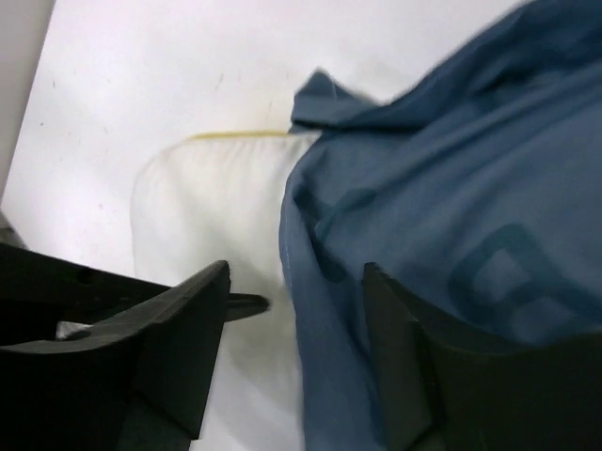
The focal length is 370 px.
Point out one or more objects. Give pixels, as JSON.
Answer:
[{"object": "large soft white rectangular pillow", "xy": [202, 207]}]

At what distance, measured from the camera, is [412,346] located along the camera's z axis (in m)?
0.074

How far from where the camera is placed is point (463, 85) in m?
0.185

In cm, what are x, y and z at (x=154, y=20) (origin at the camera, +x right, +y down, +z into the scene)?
(-15.0, -20.2, 36.0)

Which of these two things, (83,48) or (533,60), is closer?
(533,60)

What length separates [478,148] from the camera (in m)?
0.177

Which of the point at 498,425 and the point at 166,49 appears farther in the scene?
the point at 166,49

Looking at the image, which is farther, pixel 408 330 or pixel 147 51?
pixel 147 51

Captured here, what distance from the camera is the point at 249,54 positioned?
312 millimetres

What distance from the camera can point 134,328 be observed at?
0.256 ft

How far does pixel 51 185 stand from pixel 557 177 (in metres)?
0.557

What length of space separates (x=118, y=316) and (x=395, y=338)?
2.66 inches

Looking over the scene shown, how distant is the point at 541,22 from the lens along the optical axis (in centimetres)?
16.4

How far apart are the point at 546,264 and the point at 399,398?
11.4 centimetres

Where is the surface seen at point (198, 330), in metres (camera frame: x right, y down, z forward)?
(-0.031, 0.030, 0.104)

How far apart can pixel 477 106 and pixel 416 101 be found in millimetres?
31

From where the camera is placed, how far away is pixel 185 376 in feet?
0.309

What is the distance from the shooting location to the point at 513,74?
7.02 inches
